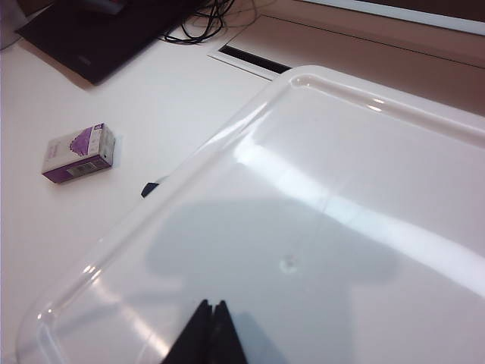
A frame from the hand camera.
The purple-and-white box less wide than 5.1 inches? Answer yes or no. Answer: yes
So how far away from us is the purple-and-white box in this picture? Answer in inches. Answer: roughly 15.5 inches
